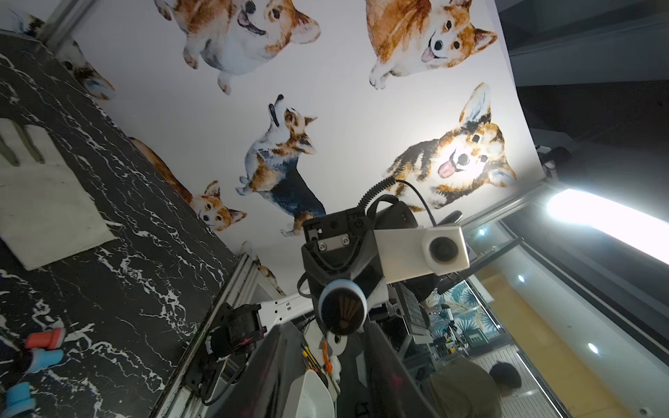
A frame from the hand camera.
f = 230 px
Q1. I need the width of the blue stamp seen at 342,307.
A1. My estimate is 0.031 m.

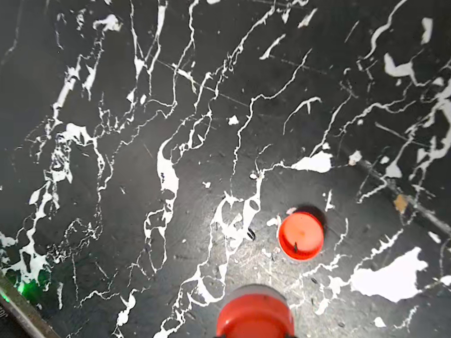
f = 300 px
Q2. I need the width of the round red cap seen at 301,235.
A2. My estimate is 0.027 m.

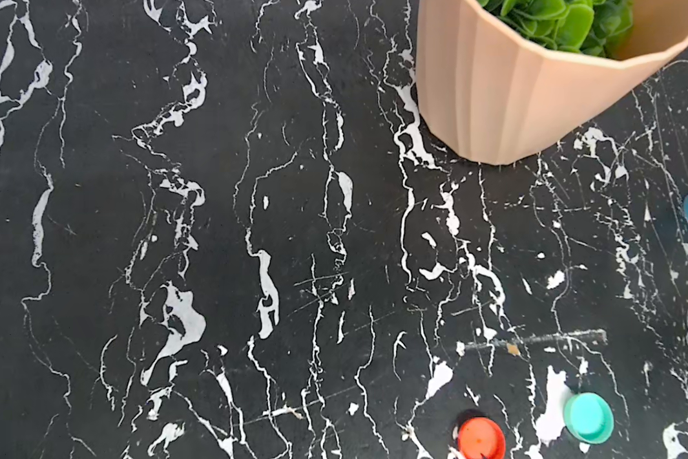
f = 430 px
Q3. I need the width of the teal cap seen at 588,416.
A3. My estimate is 0.030 m.

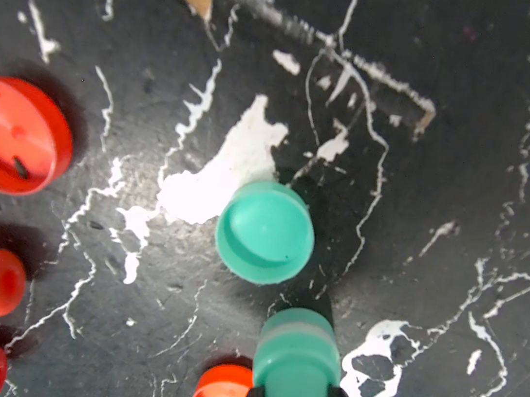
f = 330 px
Q4. I need the width of the round teal cap seen at 264,232.
A4. My estimate is 0.026 m.

